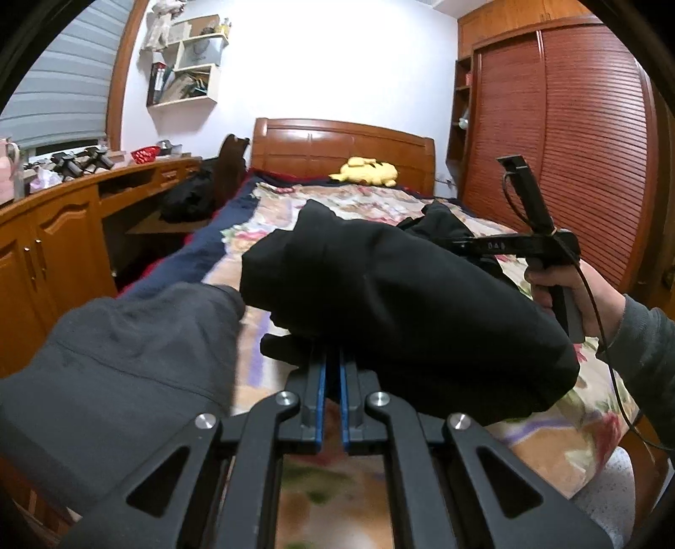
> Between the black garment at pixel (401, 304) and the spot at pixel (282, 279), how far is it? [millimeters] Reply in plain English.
Approximately 51 mm.
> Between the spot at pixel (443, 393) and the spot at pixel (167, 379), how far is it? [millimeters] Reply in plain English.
Approximately 216 mm.
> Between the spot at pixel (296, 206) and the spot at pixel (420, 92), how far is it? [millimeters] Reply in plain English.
Approximately 1651 mm.
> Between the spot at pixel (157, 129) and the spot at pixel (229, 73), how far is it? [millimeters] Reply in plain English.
Approximately 742 mm.
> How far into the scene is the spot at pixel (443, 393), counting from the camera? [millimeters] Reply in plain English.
Estimated at 110 mm.
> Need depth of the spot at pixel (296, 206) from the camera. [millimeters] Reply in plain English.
It's roughly 1189 mm from the lens.
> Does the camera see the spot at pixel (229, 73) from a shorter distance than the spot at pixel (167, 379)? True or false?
False.
